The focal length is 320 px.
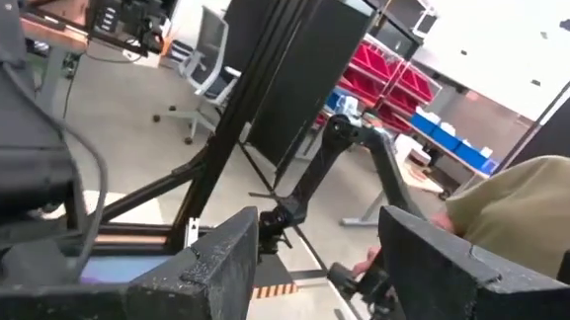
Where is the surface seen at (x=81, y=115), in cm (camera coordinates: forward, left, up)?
(248.5, 156.9, 34.7)

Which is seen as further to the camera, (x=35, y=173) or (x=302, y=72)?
(x=302, y=72)

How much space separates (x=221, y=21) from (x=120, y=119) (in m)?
1.192

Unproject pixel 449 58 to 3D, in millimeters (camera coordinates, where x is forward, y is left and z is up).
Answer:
(4761, -2481, 1523)

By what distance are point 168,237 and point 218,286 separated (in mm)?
682

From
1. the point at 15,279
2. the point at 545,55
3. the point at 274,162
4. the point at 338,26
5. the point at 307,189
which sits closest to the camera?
the point at 15,279

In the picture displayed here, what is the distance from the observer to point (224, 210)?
7.788ft

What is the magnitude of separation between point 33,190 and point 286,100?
3049 mm

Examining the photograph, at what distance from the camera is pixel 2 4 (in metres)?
0.290

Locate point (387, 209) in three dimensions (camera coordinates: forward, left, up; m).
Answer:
(0.101, -0.033, -0.016)

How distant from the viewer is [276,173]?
3217 millimetres

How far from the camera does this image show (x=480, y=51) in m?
4.463

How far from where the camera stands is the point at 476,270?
0.201 feet

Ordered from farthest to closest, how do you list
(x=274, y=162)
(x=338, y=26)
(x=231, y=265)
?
1. (x=274, y=162)
2. (x=338, y=26)
3. (x=231, y=265)

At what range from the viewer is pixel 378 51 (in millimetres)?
5036

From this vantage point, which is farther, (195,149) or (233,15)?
(233,15)

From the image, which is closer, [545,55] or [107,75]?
[107,75]

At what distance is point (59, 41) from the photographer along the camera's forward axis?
1470mm

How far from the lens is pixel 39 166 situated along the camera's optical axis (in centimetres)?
25.3

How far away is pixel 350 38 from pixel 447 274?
2.856m

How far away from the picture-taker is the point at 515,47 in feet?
13.621

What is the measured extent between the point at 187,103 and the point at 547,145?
3.336 metres
